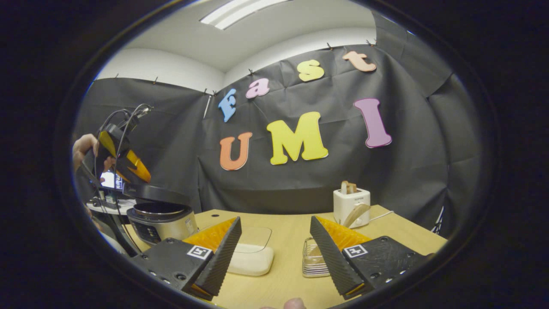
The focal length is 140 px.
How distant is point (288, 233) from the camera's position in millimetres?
522

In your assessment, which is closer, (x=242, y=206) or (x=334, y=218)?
(x=334, y=218)

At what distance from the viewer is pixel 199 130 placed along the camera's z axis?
1.292m

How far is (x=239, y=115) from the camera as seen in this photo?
1111 millimetres

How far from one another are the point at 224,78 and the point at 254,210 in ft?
8.545

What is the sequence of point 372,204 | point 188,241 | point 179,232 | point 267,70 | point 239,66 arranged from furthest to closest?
1. point 239,66
2. point 267,70
3. point 372,204
4. point 179,232
5. point 188,241

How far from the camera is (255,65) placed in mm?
1661

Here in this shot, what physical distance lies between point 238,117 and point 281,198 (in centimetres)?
82.8

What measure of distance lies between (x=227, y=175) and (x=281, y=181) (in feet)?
1.513

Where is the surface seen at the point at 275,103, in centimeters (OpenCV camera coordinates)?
(1.9, -52.4, 92.1)

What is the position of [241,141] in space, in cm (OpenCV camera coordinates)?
(-24.4, -23.2, 105.1)

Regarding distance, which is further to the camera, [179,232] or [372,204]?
[372,204]

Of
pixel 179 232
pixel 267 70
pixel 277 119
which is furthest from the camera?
pixel 267 70

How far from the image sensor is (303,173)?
773 millimetres

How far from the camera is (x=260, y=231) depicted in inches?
22.19

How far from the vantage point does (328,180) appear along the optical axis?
2.295 feet

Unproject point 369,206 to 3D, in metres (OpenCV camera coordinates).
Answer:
(0.357, 0.163, 0.416)

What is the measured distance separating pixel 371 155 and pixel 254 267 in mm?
716

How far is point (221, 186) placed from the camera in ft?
3.533

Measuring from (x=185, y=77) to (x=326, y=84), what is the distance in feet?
6.962

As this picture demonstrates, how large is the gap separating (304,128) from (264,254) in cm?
73.8

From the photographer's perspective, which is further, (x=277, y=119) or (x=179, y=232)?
(x=277, y=119)

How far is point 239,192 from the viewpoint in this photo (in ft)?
3.253
